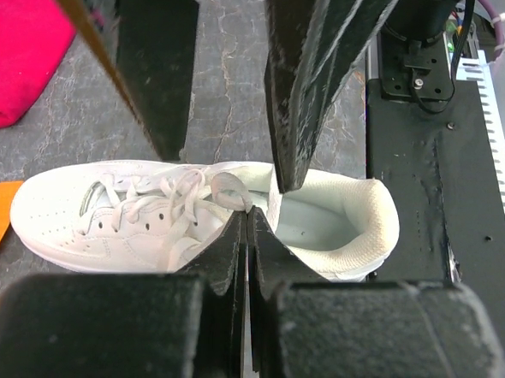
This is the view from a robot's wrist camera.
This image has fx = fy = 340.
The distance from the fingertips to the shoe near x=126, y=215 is 9.6 centimetres.
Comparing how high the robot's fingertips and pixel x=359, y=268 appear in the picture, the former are higher.
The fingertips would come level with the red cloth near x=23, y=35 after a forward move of 27.7 centimetres.
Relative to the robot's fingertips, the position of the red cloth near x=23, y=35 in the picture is higher.
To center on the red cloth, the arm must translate left.
